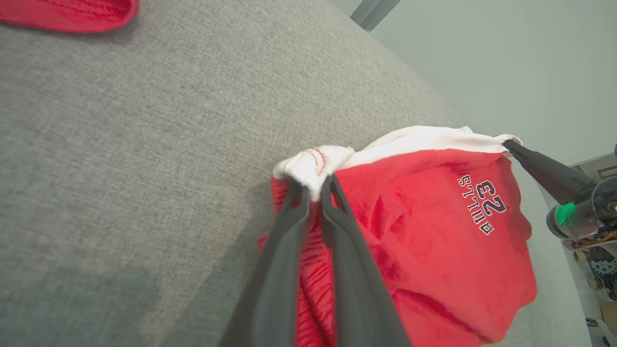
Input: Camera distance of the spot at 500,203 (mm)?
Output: approx. 242 millimetres
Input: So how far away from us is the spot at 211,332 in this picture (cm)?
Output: approx. 9.3 centimetres
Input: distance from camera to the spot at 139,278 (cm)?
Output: approx. 8.6 centimetres
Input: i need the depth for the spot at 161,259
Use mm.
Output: approx. 92 millimetres
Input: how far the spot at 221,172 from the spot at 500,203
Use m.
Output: approx. 0.277 metres
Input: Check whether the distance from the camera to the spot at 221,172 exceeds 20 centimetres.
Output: no
